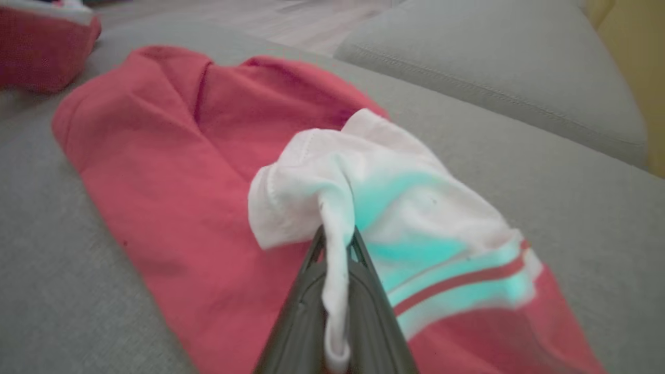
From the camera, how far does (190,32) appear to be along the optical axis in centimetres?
34.8

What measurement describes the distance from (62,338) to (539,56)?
0.638m

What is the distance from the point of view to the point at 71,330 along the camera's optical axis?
109mm

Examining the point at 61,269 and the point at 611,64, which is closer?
the point at 61,269

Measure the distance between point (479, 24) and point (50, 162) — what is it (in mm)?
655

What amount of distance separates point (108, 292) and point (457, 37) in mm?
576

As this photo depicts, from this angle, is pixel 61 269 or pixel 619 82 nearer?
pixel 61 269

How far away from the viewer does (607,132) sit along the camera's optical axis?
35.8 centimetres

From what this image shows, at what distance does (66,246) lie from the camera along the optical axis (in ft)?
0.436

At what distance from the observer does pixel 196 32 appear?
0.350m

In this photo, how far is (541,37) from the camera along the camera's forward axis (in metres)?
0.468

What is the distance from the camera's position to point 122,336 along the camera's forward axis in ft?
0.342

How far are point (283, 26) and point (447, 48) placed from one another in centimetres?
137.1

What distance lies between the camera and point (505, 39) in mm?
444

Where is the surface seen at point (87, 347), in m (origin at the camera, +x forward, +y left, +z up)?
(0.104, 0.105, -0.060)

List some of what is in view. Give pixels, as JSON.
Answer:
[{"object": "garment", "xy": [416, 208]}]

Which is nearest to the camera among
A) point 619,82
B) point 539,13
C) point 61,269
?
point 61,269

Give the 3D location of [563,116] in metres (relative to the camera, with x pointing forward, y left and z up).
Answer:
(0.358, -0.330, 0.131)
